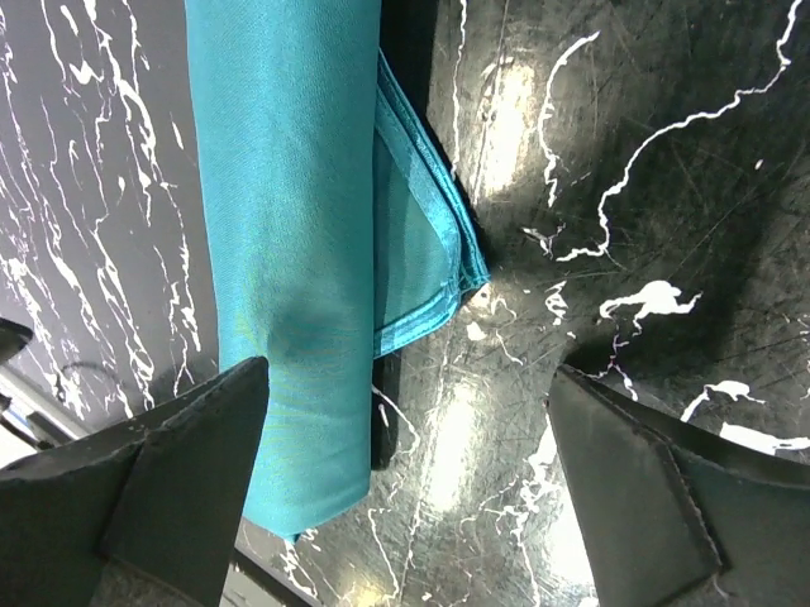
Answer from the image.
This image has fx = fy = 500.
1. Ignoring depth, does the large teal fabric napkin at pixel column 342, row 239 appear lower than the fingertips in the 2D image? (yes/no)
No.
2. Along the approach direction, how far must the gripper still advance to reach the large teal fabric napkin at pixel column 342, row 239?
~0.026 meters.
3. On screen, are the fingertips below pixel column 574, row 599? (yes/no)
No.
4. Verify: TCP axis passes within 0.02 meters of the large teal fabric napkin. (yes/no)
No.
